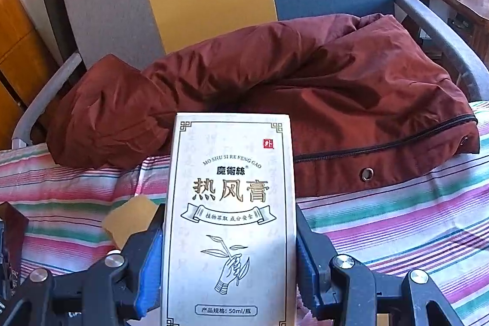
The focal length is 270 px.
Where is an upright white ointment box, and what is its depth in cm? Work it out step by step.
Position in the image: (229, 226)
Opposite edges: (164, 226), (295, 228)
Span in the image = sqrt((295 - 164)^2 + (228 - 226)^2) = 131 px
True span ≈ 4.9 cm
Depth = focal length * true span / span in the image = 270 * 4.9 / 131 = 10.1 cm
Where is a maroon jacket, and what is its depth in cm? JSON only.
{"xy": [294, 97], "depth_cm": 26.1}
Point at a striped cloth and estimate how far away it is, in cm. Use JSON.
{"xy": [401, 226], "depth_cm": 20.9}
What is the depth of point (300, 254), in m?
0.09
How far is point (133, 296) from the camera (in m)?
0.06
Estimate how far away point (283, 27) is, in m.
0.28
